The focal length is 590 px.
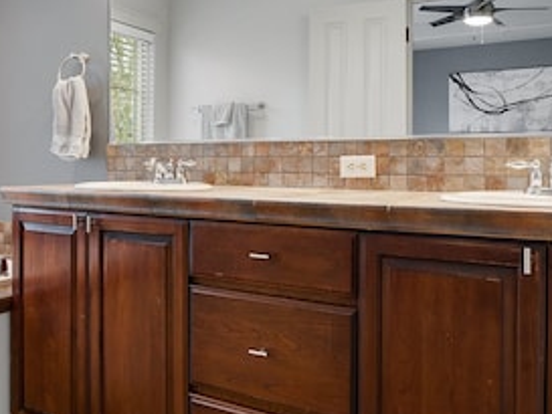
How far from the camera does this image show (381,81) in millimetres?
2076

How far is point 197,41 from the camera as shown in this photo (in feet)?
7.88

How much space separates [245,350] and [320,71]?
1049 mm

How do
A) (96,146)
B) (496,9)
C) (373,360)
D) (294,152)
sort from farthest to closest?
(96,146) > (294,152) > (496,9) > (373,360)

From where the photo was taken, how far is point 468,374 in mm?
1429

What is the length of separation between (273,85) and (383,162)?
519 mm

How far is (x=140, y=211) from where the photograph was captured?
1.83 m

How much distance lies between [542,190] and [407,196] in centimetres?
36

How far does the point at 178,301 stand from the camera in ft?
5.85

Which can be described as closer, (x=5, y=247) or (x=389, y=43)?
(x=389, y=43)

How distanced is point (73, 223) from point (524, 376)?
4.60ft

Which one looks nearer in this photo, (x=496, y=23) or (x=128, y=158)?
(x=496, y=23)

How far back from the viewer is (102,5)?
2.58 metres

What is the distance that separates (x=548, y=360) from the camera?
53.3 inches

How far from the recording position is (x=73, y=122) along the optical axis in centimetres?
256

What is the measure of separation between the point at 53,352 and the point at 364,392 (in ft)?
3.81

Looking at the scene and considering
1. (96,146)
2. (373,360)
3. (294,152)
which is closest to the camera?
(373,360)

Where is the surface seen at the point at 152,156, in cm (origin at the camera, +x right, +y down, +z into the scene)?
(-55, -23, 254)

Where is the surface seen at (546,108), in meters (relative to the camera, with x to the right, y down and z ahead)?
(0.79, -0.30, 1.85)

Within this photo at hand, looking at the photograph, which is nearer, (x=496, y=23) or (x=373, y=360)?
(x=373, y=360)

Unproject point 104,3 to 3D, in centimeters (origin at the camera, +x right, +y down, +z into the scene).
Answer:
(-79, -94, 258)

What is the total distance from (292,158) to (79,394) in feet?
3.72

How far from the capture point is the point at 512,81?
1873 mm
